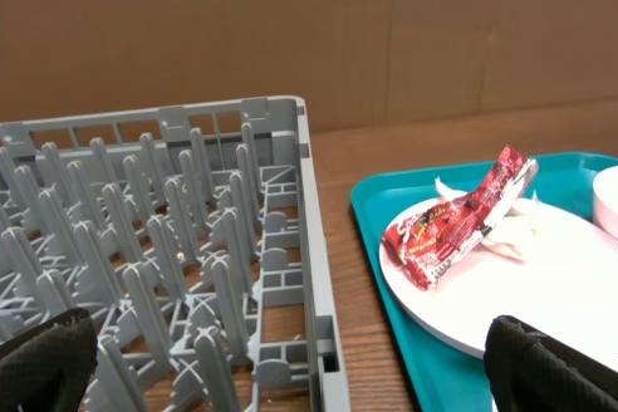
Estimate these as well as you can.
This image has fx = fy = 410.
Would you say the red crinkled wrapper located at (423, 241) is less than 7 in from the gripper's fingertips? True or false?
False.

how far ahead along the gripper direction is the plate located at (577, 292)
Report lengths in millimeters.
163

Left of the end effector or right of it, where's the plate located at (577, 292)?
right

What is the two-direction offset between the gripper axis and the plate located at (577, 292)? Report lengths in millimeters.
right: 210, down: 129

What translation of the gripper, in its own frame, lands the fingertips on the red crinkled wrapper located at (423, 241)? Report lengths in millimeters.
right: 105, down: 111, forward: 204

